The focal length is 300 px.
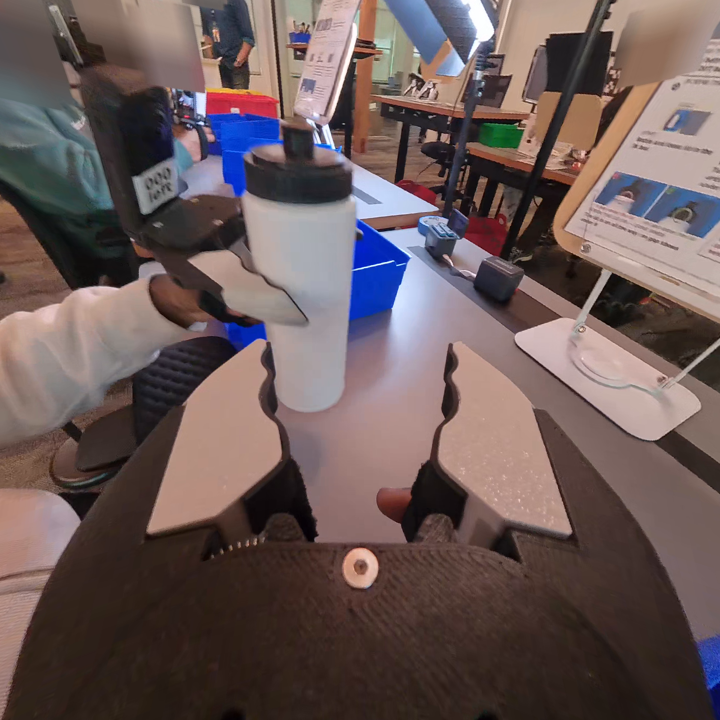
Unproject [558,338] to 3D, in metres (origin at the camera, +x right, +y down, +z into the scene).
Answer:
(0.342, -0.038, 0.520)

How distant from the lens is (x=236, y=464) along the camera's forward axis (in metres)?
0.071

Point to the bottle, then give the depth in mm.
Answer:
[303, 280], 194 mm

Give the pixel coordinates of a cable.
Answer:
(467, 273)

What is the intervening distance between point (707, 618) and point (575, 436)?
0.176 meters

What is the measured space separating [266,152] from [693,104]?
46.1 cm

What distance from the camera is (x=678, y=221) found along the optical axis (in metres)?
0.338

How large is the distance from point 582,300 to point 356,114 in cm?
438.9

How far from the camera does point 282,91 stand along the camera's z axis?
4625mm

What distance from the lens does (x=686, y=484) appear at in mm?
344

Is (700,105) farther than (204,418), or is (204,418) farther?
(700,105)

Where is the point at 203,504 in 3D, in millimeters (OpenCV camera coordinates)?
(-33, 30, 63)

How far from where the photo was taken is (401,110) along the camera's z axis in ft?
8.158

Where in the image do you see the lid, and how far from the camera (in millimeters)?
[298,175], 158 millimeters

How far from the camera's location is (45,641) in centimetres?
4.5

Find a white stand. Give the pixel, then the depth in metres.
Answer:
(608,374), 0.453 metres

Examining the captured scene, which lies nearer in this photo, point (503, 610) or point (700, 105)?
point (503, 610)

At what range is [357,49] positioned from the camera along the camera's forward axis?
3.286m

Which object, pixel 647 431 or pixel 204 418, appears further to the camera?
pixel 647 431

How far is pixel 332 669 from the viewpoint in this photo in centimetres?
4.0

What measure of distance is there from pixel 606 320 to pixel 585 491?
2236 millimetres
